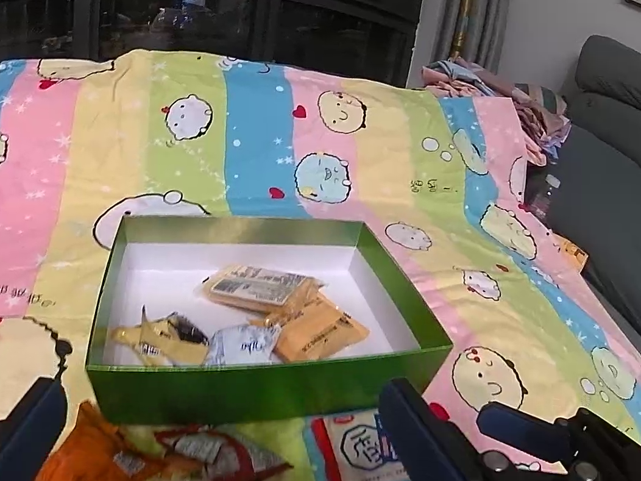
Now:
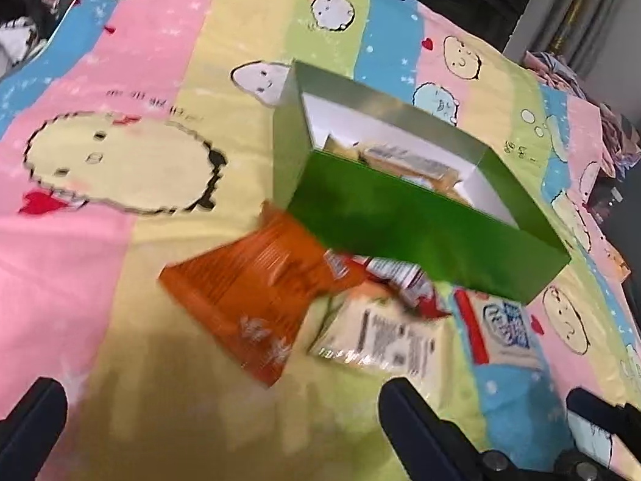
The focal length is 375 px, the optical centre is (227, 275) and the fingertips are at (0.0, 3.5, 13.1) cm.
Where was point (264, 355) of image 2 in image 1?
out of view
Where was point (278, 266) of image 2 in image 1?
out of view
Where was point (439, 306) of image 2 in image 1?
[256, 469]
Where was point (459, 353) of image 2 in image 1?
out of view
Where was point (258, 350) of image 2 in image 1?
out of view
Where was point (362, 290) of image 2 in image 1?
[172, 470]
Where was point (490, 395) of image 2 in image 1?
out of view
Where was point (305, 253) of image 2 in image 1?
[90, 465]
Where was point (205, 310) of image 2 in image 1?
out of view
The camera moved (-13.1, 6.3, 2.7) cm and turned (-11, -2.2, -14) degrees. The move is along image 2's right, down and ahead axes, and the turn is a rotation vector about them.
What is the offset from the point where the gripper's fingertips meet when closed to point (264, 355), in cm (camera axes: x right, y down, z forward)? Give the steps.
In image 1: out of view, so can't triangulate
Depth by eye ≈ 17.7 cm
Right of the camera = (x - centre x) * depth / focal length = (264 - 227) * 17.7 / 375 = 1.7 cm
Down from the camera = (y - centre y) * depth / focal length = (355 - 275) * 17.7 / 375 = 3.8 cm
From the fingertips = (right, down, depth) - fingertips = (1.7, 3.8, 17.7) - (0.0, 3.5, 13.1) = (1.7, 0.3, 4.6) cm
Between the fingers? no
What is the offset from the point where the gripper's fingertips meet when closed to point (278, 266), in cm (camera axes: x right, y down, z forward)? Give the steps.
In image 1: out of view, so can't triangulate
Depth by eye ≈ 17.5 cm
Right of the camera = (x - centre x) * depth / focal length = (278 - 227) * 17.5 / 375 = 2.4 cm
Down from the camera = (y - centre y) * depth / focal length = (266 - 275) * 17.5 / 375 = -0.4 cm
From the fingertips = (right, down, depth) - fingertips = (2.4, -0.4, 17.5) - (0.0, 3.5, 13.1) = (2.4, -3.9, 4.4) cm
Between the fingers? no
